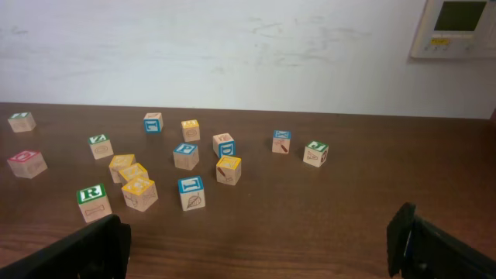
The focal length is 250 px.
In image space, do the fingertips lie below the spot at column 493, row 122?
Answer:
Yes.
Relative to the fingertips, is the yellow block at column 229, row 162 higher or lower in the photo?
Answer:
The yellow block at column 229, row 162 is higher in the photo.
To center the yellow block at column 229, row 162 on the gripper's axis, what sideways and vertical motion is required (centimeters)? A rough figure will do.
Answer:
Move the gripper 3 cm to the left and 12 cm down.
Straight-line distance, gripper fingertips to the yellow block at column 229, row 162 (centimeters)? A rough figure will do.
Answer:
28 cm in a straight line.
